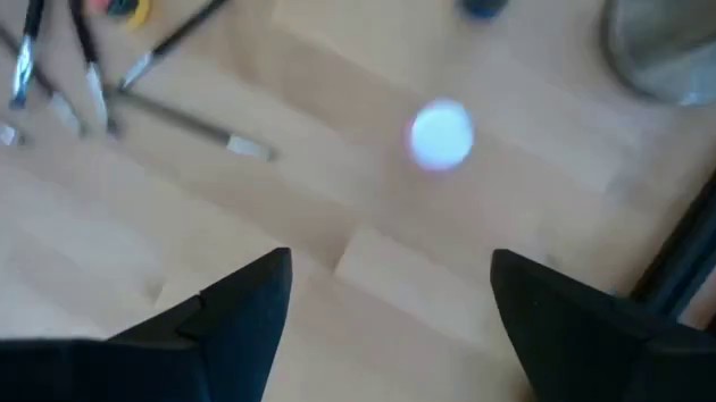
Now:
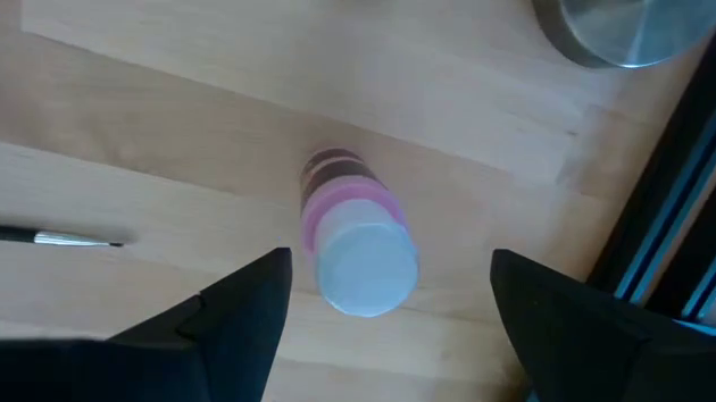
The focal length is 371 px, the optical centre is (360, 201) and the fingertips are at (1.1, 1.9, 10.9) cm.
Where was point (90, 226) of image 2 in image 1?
[257, 138]
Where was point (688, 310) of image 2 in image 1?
out of view
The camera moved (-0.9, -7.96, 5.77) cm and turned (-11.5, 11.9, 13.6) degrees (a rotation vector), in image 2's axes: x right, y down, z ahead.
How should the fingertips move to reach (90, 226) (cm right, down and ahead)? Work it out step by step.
In image 1: (257, 138)
Lens distortion: small
With the camera's turn undone = (257, 138) rotated by (11.5, -11.9, -13.6) degrees = (136, 89)
Parallax in y = 89 - 226 = -137 px
Pixels from centre = 89 - 201 = -112 px
Depth = (focal length * move down - pixels from centre * move ahead) / parallax = (371 * (-7.96) - (-112) * 5.77) / (-137) = (-2953.16 - (-646.24)) / (-137) = -2306.92 / (-137) = 16.8 cm
Right of the camera: about -12.4 cm
Down from the camera: about 1.1 cm
Offset = (right, down, depth) - fingertips = (-12.4, 1.1, 16.8) - (1.1, 1.9, 10.9) = (-13.5, -0.8, 5.9) cm
Would the fingertips close on that exact spot? no
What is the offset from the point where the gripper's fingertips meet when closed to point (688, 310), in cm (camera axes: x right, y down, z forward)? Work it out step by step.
In image 1: out of view, so can't triangulate
Estimated depth: about 21.9 cm
Right of the camera: about 19.6 cm
Down from the camera: about 6.5 cm
Offset = (right, down, depth) - fingertips = (19.6, 6.5, 21.9) - (1.1, 1.9, 10.9) = (18.5, 4.6, 11.0) cm
Would the fingertips close on that exact spot? no
